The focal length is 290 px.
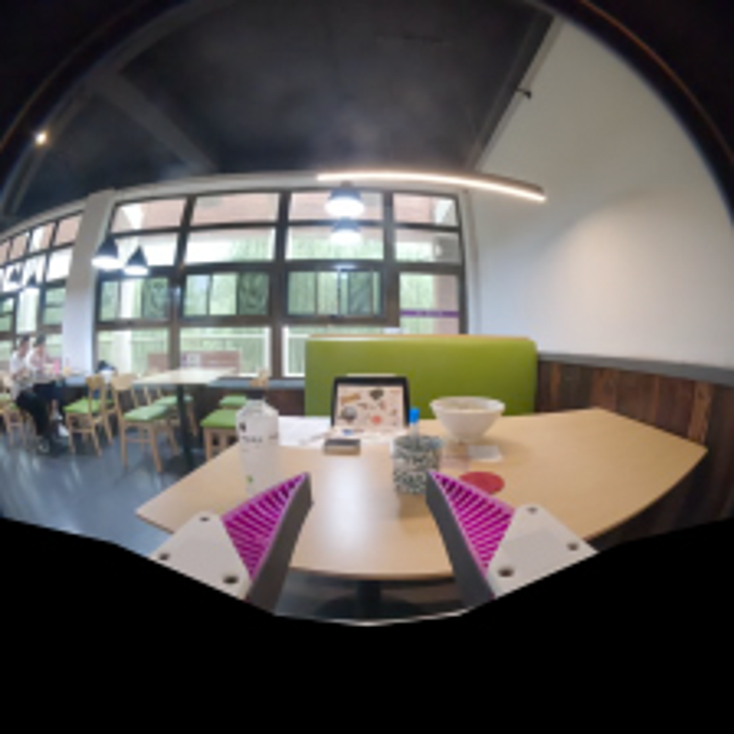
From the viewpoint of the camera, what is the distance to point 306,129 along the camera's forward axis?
7.091ft

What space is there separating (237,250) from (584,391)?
12.035 ft

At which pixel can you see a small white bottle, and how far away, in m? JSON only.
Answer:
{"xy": [260, 440], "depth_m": 0.398}

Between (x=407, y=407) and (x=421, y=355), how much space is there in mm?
646

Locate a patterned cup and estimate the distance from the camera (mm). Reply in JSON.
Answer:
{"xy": [414, 470], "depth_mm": 462}

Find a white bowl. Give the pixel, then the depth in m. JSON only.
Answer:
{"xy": [466, 421], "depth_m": 0.672}

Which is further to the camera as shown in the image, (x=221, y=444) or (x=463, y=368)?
(x=221, y=444)

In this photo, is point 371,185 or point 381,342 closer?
point 381,342

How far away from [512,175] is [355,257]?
2093 mm

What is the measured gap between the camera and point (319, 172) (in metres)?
1.154

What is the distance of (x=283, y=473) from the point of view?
1.732 ft

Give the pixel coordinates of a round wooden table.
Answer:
(607,460)

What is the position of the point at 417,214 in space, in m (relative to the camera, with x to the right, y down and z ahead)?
(0.637, -1.962, 3.325)

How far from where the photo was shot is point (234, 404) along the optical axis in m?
2.563

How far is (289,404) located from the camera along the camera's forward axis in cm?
258.6

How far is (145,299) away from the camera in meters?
2.660

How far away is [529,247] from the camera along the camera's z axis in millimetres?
1871

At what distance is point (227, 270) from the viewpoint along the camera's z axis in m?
3.067

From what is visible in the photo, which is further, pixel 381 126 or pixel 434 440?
pixel 381 126

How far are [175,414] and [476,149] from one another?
407.1 cm

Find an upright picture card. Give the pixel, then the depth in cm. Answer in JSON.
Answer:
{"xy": [368, 407], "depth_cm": 92.1}

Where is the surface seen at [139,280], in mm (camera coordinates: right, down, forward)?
(-2873, -1067, 2566)
